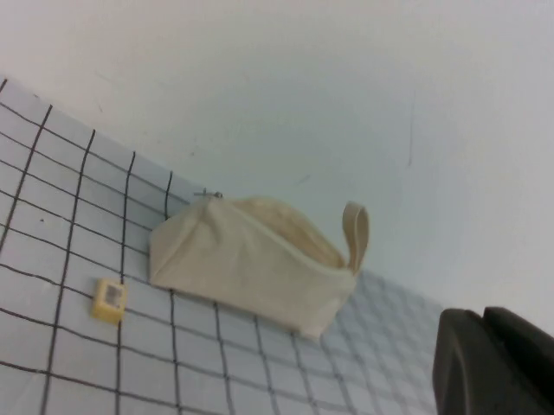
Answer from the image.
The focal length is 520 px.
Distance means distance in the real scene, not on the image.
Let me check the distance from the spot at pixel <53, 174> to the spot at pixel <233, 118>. Approximately 21 centimeters.
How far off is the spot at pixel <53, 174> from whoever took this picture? Approximately 49 centimeters.
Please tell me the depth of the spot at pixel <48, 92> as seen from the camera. Approximately 55 centimeters.
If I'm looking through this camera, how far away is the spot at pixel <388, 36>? Approximately 60 centimeters.
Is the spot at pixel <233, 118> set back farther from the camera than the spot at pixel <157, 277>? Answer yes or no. Yes.
